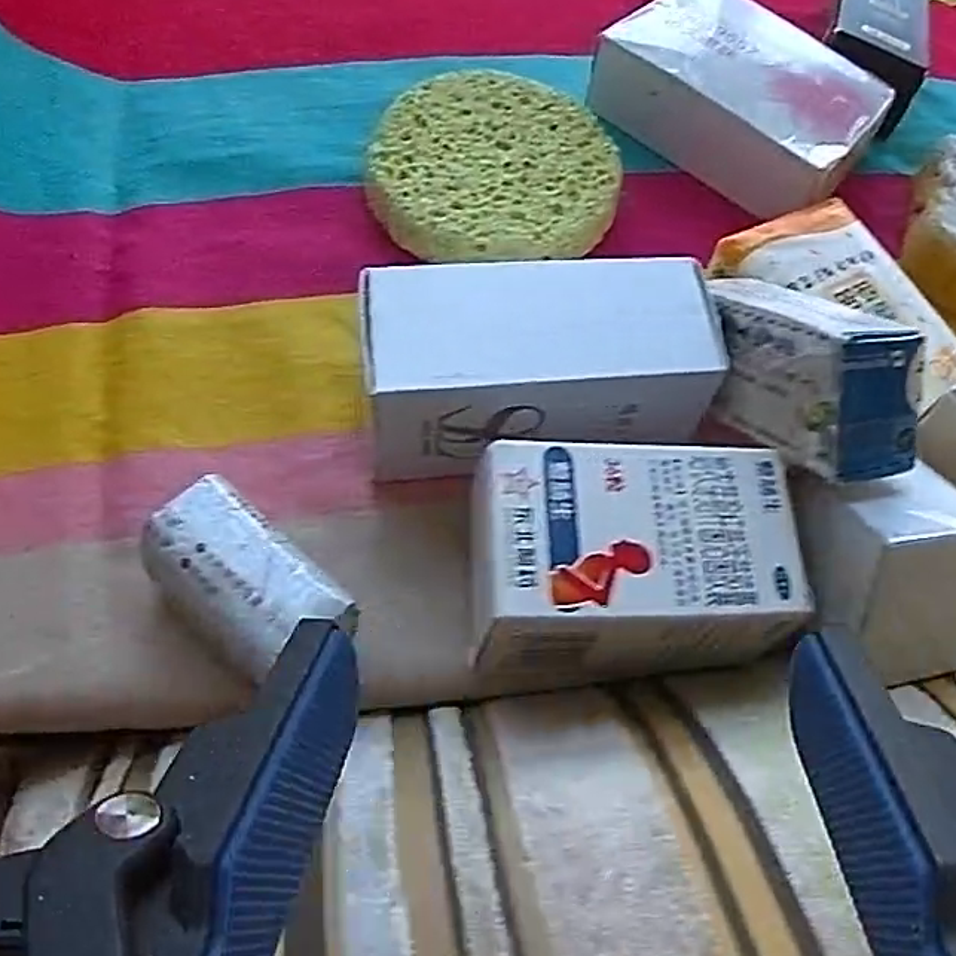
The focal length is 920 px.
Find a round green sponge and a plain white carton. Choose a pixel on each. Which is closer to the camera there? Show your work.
Round green sponge: at (489, 168), depth ≈ 26.9 cm
Plain white carton: at (541, 362), depth ≈ 20.3 cm
Compare the depths: 20.3 < 26.9
Closer to the camera: plain white carton
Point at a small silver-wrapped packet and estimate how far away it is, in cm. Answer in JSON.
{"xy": [244, 577], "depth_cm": 17.8}
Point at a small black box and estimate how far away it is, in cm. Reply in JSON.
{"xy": [883, 12], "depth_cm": 31.9}
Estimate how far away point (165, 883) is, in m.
0.070
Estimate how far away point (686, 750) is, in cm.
17.5
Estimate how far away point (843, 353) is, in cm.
17.9
